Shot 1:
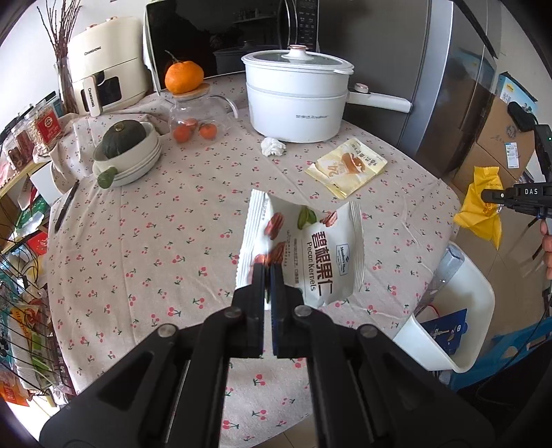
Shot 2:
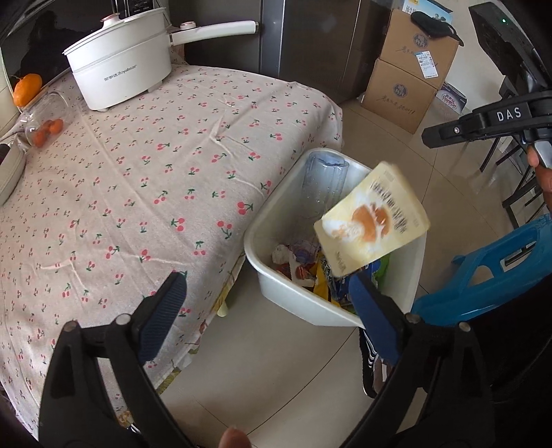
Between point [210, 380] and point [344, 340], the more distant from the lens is point [344, 340].
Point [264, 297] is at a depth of 448 millimetres.
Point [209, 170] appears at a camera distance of 219 millimetres.
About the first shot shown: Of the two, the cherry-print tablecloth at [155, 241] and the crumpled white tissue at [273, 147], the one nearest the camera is the cherry-print tablecloth.
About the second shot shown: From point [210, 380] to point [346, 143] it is 854 millimetres.
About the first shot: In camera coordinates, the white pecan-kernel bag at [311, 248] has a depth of 138 millimetres.
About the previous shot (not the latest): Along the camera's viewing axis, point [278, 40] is 419 millimetres out.
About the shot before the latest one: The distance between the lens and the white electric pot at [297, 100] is 338 millimetres.
